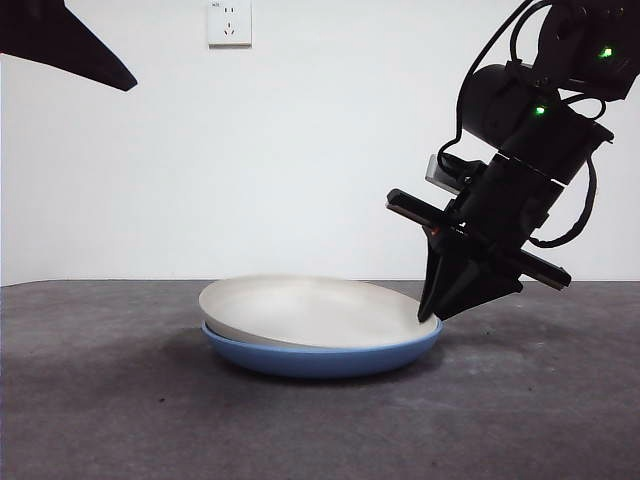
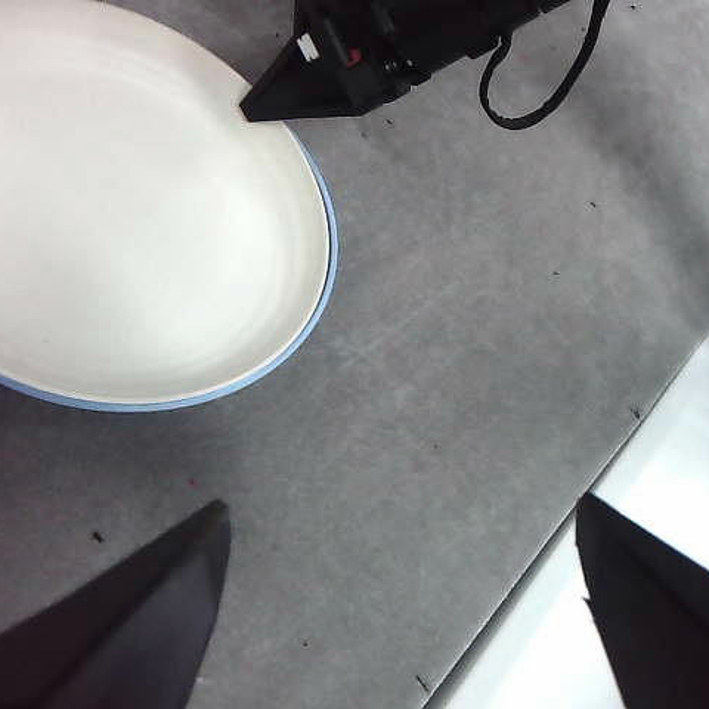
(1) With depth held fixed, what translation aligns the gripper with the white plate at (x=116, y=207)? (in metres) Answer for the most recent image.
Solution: 0.132 metres to the left, 0.027 metres up.
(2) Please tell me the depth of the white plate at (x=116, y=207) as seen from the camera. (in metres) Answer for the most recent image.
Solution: About 0.305 metres.
